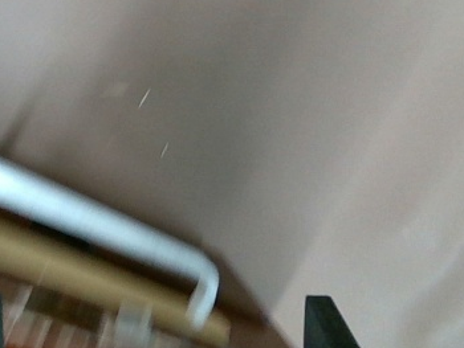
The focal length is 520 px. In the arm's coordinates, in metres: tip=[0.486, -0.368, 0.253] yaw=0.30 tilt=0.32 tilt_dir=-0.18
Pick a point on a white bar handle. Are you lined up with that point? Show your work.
White bar handle: at (70, 212)
Where the gripper would land: (80, 121)
Gap right in the image ~ -0.019 m
Gap up in the image ~ -0.014 m
Image right, in the arm's axes = (cos(yaw), sin(yaw)) = (cos(0.30), sin(0.30)) = (0.955, 0.296)
Image up, in the arm's axes = (-sin(yaw), cos(yaw)) = (-0.296, 0.955)
Move = gap right * image right + gap up * image up = -0.019 * (0.955, 0.296) + (-0.014) * (-0.296, 0.955) = (-0.014, -0.019) m
New position = tip + move = (0.486, -0.368) + (-0.014, -0.019) = (0.472, -0.387) m
Distance to move = sqrt((-0.014)**2 + (-0.019)**2) = 0.024 m
Lined up (within 0.02 m)? 0.024 >= 0.02, so no
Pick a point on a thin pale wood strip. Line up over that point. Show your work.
Thin pale wood strip: at (25, 248)
Where the gripper would land: (80, 121)
Gap right in the image ~ -0.042 m
Gap up in the image ~ -0.017 m
Image right, in the arm's axes = (cos(yaw), sin(yaw)) = (cos(0.30), sin(0.30)) = (0.955, 0.296)
Image up, in the arm's axes = (-sin(yaw), cos(yaw)) = (-0.296, 0.955)
Move = gap right * image right + gap up * image up = -0.042 * (0.955, 0.296) + (-0.017) * (-0.296, 0.955) = (-0.035, -0.029) m
New position = tip + move = (0.486, -0.368) + (-0.035, -0.029) = (0.451, -0.397) m
Distance to move = sqrt((-0.035)**2 + (-0.029)**2) = 0.045 m
Lined up before the move (within 0.02 m)? 0.045 >= 0.02, so no
